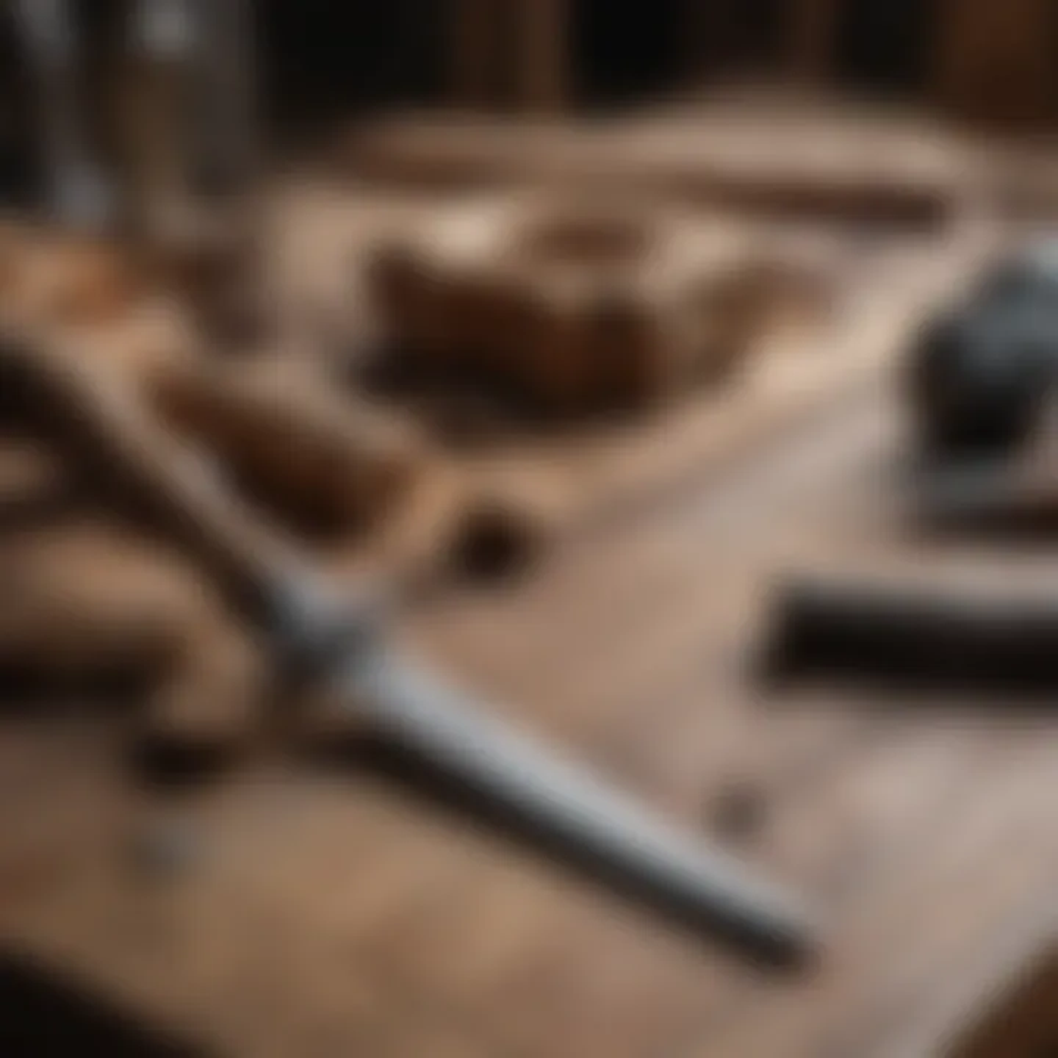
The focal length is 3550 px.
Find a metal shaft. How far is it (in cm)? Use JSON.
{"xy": [573, 807], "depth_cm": 96.9}
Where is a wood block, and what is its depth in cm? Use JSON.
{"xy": [572, 299], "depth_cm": 125.3}
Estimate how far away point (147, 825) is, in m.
0.983
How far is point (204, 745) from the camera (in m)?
1.006
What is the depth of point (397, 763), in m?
1.001
